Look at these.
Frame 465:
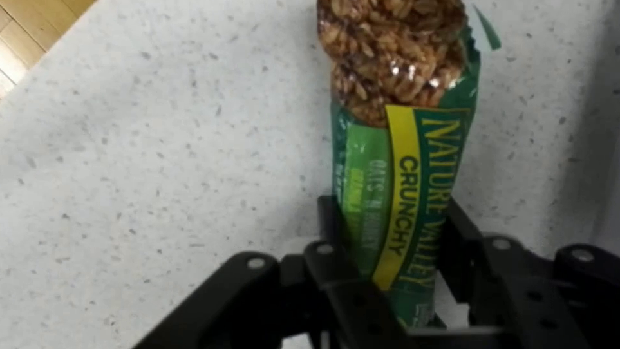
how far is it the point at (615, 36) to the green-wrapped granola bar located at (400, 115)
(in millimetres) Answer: 80 mm
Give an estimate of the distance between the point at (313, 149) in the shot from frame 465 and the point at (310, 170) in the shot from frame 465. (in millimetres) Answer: 9 mm
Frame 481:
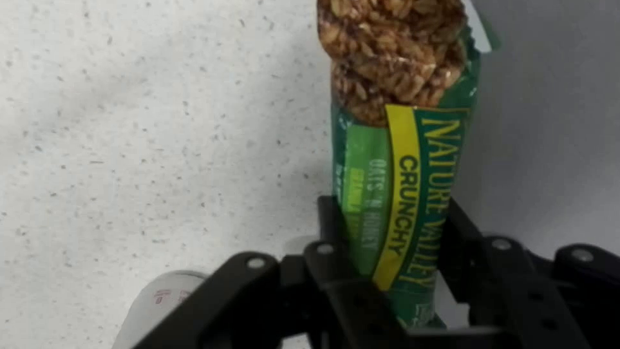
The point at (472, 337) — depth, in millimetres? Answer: 94 mm
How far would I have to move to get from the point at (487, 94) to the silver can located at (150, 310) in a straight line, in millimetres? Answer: 181 mm
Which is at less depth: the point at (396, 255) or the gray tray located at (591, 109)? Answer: the point at (396, 255)
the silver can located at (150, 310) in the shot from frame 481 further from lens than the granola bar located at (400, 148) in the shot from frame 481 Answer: yes
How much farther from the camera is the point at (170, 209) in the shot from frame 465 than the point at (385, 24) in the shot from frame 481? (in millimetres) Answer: 65 mm
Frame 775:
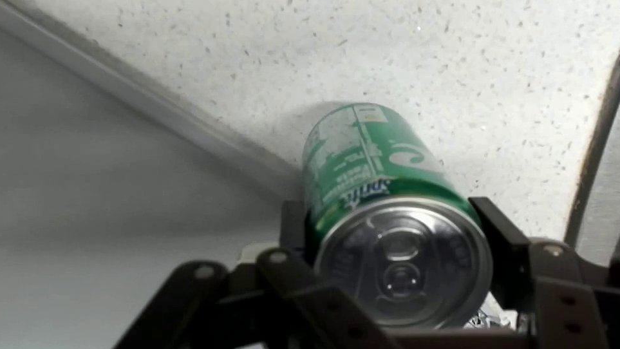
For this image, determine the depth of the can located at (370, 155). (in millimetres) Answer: 158 mm
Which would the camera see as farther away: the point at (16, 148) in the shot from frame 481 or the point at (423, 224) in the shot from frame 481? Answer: the point at (16, 148) in the shot from frame 481
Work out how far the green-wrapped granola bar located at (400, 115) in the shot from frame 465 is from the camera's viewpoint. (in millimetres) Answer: 128 mm
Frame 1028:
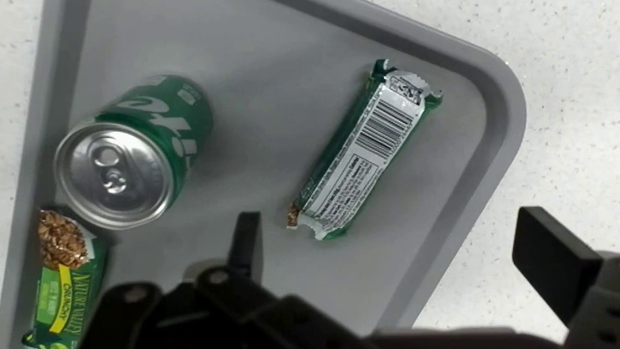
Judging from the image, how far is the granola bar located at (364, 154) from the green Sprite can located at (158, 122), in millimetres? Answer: 133 mm
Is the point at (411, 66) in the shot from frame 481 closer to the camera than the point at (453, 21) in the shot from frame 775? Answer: yes
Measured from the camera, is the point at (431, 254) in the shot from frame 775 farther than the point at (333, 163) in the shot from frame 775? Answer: no
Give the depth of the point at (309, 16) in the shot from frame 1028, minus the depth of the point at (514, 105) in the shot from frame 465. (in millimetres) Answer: 128 mm
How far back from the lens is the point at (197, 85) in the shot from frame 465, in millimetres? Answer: 165 mm
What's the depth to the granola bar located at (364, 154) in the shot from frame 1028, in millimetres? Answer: 300 mm
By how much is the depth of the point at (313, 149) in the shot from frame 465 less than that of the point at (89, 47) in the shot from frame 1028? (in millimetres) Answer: 120 mm
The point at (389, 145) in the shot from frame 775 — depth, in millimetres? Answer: 163 mm
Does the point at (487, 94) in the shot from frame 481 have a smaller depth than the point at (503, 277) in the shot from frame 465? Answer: no
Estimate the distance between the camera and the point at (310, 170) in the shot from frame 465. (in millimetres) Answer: 175 mm
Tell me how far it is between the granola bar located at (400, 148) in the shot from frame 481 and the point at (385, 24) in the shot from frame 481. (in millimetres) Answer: 34 mm
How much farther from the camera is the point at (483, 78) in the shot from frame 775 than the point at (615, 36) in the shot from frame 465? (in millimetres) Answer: 85 mm
